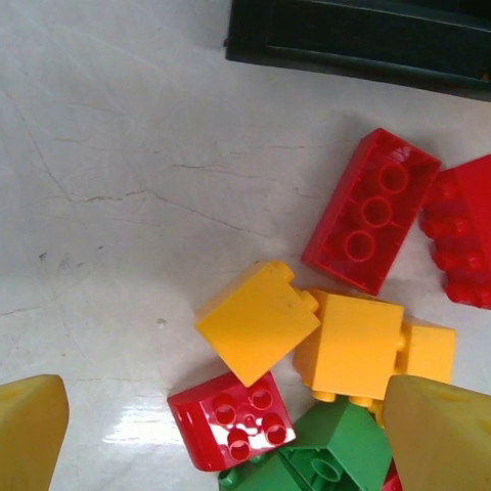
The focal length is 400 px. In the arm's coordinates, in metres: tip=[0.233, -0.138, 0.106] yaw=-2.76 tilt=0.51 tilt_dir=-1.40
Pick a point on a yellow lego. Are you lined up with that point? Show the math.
Yellow lego: pixel (259, 319)
Where the gripper would land: (206, 346)
Gap right in the image: about 0.020 m
Gap up in the image: about 0.009 m
Image right, in the arm's axes = (cos(yaw), sin(yaw)) = (cos(-2.76), sin(-2.76)) = (-0.928, -0.372)
Image up, in the arm's axes = (-sin(yaw), cos(yaw)) = (0.372, -0.928)
Move = gap right * image right + gap up * image up = 0.020 * (-0.928, -0.372) + 0.009 * (0.372, -0.928) = (-0.015, -0.016) m
Goal = tip + move = (0.233, -0.138) + (-0.015, -0.016) = (0.218, -0.154) m
Length of the move = sqrt((-0.015)^2 + (-0.016)^2) = 0.022 m
Lined up (within 0.02 m)? 0.022 >= 0.02, so no
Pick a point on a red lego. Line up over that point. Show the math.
Red lego: pixel (374, 205)
Where the gripper would land: (206, 346)
Gap right in the image: about 0.073 m
Gap up in the image: about 0.055 m
Image right, in the arm's axes = (cos(yaw), sin(yaw)) = (cos(-2.76), sin(-2.76)) = (-0.928, -0.372)
Image up, in the arm's axes = (-sin(yaw), cos(yaw)) = (0.372, -0.928)
Move = gap right * image right + gap up * image up = 0.073 * (-0.928, -0.372) + 0.055 * (0.372, -0.928) = (-0.047, -0.078) m
Goal = tip + move = (0.233, -0.138) + (-0.047, -0.078) = (0.186, -0.216) m
Length of the move = sqrt((-0.047)^2 + (-0.078)^2) = 0.091 m
Already lined up (within 0.02 m)? 0.091 >= 0.02, so no
